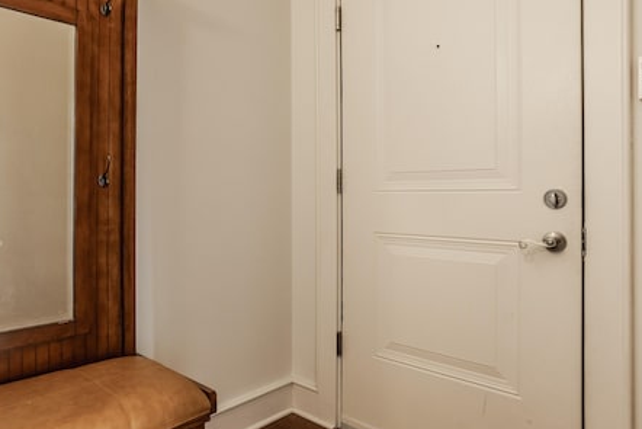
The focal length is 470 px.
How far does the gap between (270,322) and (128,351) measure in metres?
0.81

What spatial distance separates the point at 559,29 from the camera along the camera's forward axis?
1.55m

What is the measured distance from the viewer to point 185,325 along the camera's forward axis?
1.77 m

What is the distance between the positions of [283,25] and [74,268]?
1.45 meters

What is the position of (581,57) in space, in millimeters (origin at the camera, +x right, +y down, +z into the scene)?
(789, -483, 1518)

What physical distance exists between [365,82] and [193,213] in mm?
895

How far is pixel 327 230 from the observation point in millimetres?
2122

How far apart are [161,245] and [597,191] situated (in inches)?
56.5

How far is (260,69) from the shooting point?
2.05 m

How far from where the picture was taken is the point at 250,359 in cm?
206

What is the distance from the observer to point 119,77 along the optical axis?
54.9 inches

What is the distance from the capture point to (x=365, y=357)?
2051mm

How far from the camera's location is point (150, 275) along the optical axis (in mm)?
1650

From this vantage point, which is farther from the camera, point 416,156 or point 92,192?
point 416,156

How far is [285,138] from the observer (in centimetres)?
219

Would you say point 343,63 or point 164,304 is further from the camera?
point 343,63

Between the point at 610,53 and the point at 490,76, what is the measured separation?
0.34 metres

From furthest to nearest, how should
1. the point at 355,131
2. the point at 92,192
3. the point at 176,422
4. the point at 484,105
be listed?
the point at 355,131 → the point at 484,105 → the point at 92,192 → the point at 176,422

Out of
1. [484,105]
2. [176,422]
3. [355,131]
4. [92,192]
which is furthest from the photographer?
[355,131]

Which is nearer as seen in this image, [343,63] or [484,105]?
[484,105]

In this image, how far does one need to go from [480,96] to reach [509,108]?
107 millimetres

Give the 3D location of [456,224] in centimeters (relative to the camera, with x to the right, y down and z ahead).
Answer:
(49, 3, 179)

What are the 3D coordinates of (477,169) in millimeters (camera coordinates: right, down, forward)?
(545, -162, 1733)
